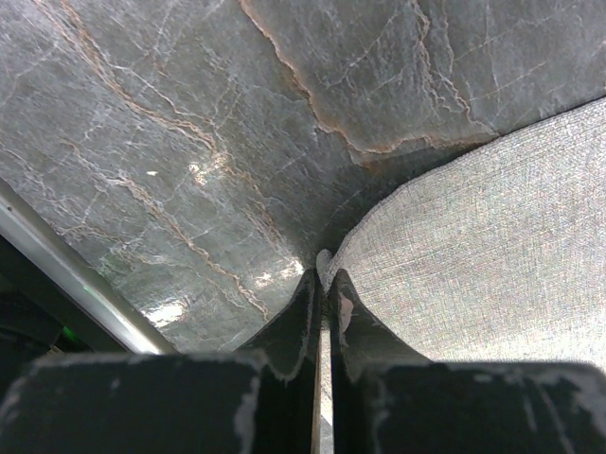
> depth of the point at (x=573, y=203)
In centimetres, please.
Depth: 14.0cm.
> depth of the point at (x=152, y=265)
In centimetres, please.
Depth: 14.9cm.
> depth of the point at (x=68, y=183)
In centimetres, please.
Depth: 12.9cm.
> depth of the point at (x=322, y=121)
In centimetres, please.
Depth: 12.1cm.
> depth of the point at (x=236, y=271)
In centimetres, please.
Depth: 15.3cm.
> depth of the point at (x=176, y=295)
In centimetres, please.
Depth: 15.8cm.
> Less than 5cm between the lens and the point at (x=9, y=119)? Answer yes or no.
no
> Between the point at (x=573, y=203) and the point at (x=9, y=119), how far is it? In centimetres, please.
Just about 18.0cm.
